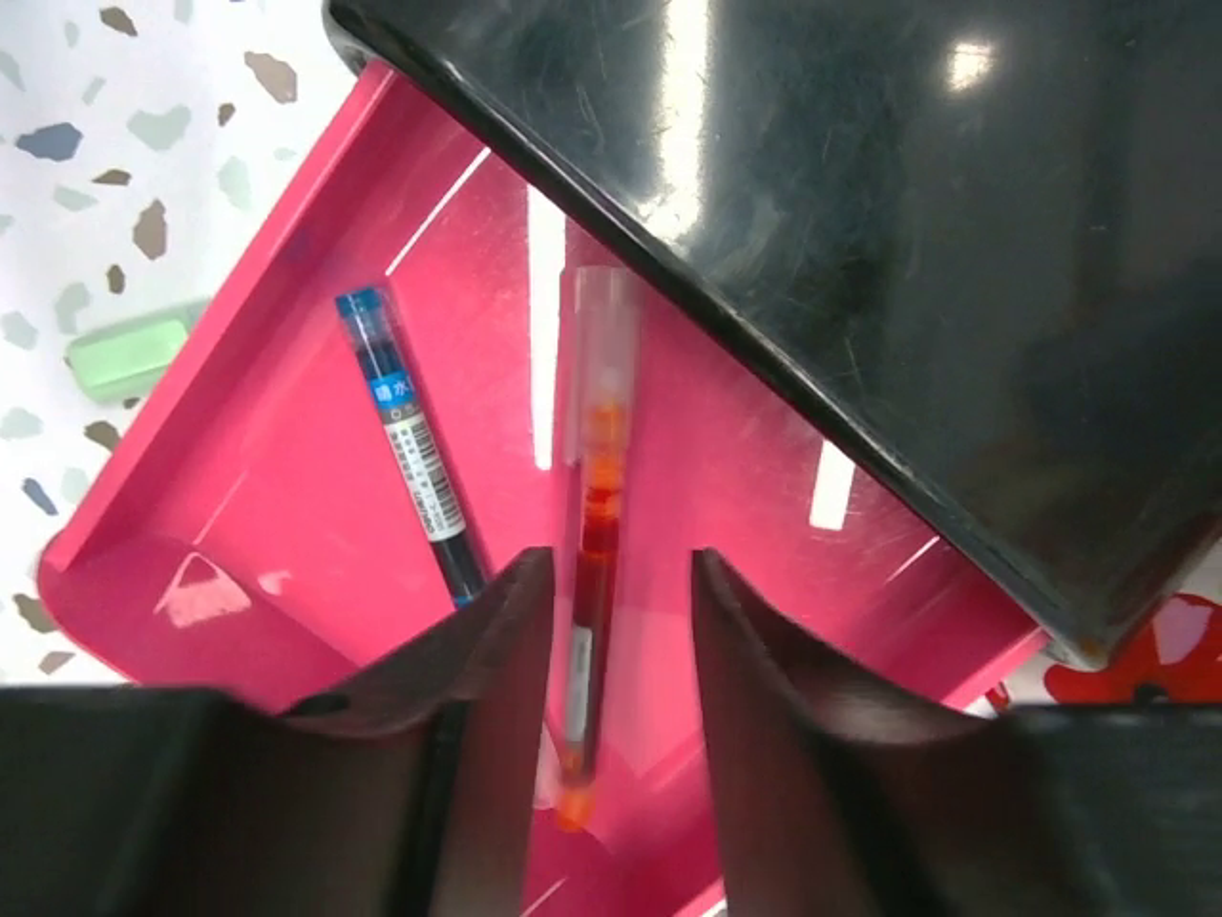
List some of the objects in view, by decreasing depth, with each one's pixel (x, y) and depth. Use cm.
green eraser: [126, 360], 26.3 cm
pink plastic box: [254, 533], 18.8 cm

